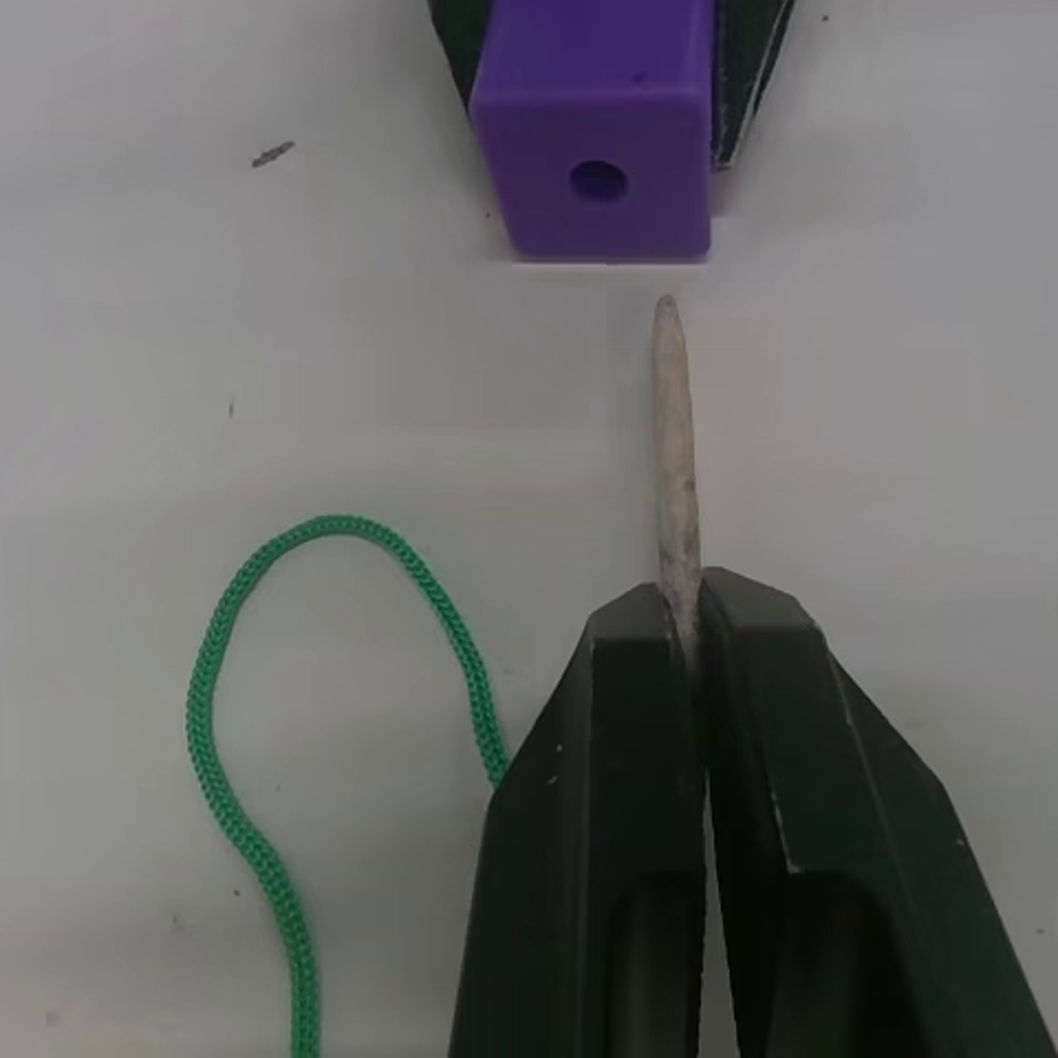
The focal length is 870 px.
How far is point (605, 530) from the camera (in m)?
0.110
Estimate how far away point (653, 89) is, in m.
0.101
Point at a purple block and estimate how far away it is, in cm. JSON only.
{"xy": [591, 146], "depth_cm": 10.7}
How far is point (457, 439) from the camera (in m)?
0.118
